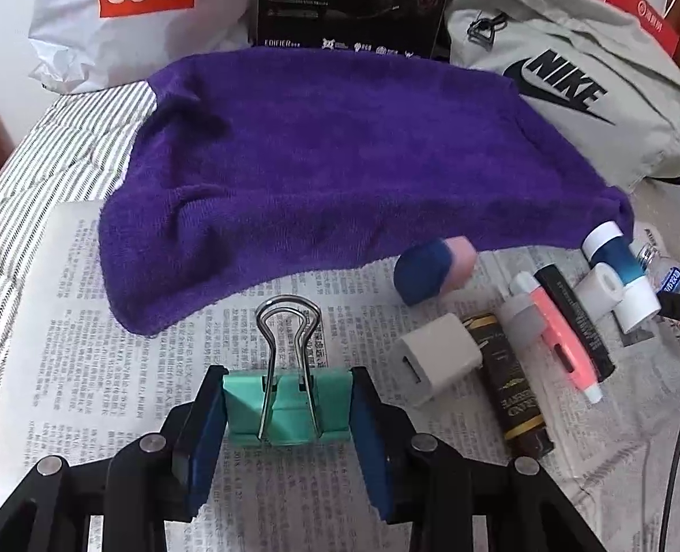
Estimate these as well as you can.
- camera-to-point at (443, 157) distance (mm): 249
- depth to the point at (184, 315) (mm): 145
- estimated depth of the point at (89, 174) (mm): 193
- depth of the point at (526, 224) (mm): 198
- camera range to the point at (275, 496) (mm): 110
